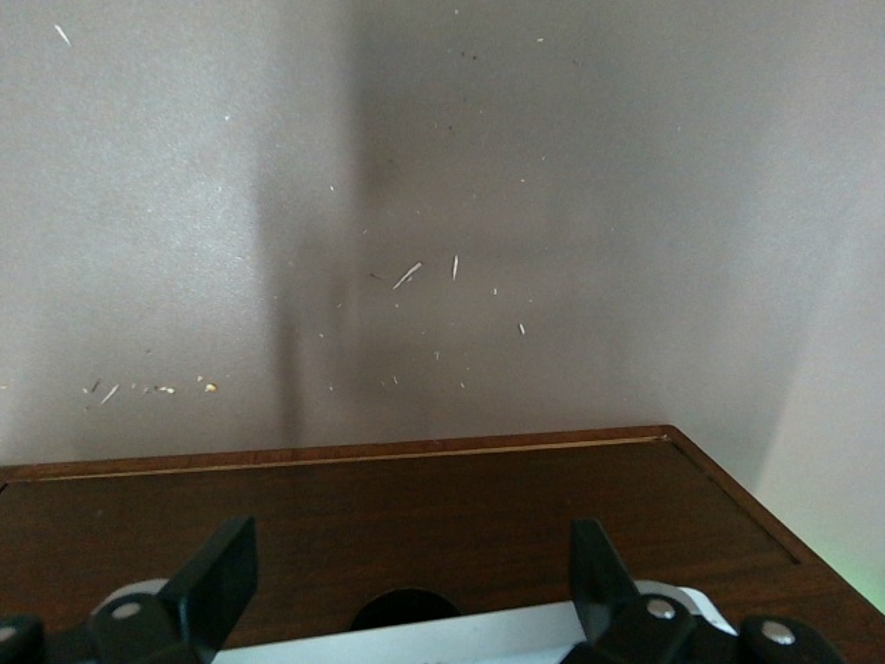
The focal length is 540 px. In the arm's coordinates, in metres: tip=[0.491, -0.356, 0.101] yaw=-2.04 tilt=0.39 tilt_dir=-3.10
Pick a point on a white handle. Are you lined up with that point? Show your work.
White handle: at (472, 631)
Going straight down, the gripper lands at: (381, 375)
Error right in the picture ≈ 0.011 m
Error up in the picture ≈ -0.007 m
Picture right, in the arm's axes = (cos(yaw), sin(yaw)) = (cos(-2.04), sin(-2.04)) = (-0.452, -0.892)
Picture up, in the arm's axes = (-sin(yaw), cos(yaw)) = (0.892, -0.452)
Move = error right × picture right + error up × picture up = 0.011 × (-0.452, -0.892) + (-0.007) × (0.892, -0.452) = (-0.011, -0.007) m
New position = tip + move = (0.491, -0.356) + (-0.011, -0.007) = (0.480, -0.363) m
Length of the move = √((-0.011)² + (-0.007)²) = 0.013 m
Lined up (within 0.02 m)? 0.013 < 0.02, so yes
